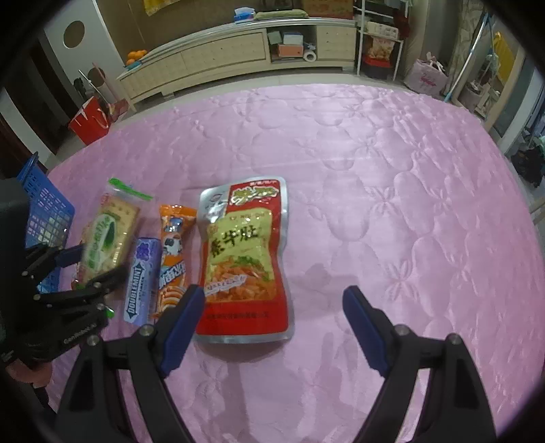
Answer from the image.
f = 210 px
### Order the pink cloth at pixel column 375, row 170 and the surface at column 328, row 64 by distance to the camera: which is closest?
pink cloth at pixel column 375, row 170

### depth of the surface at column 417, row 340
Give it in centimetres.
5.9

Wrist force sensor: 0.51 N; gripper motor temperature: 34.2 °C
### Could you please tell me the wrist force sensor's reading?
0.51 N

### The red pouch at pixel column 245, row 259 from the pink cloth at pixel column 375, row 170, distance, in centimetres?
15.0

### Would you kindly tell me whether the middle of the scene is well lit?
Yes, it is bright and evenly lit.

### The red pouch at pixel column 245, row 259 is less than 10 cm from camera, true? Write 1 for yes and 0 for no.
0

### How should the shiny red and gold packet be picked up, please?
Gently, without squeezing or puncturing it.

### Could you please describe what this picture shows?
Several colourful packets lie on a quilted pink cloth, with black gripper parts at the edges of the view and a cluttered room behind.

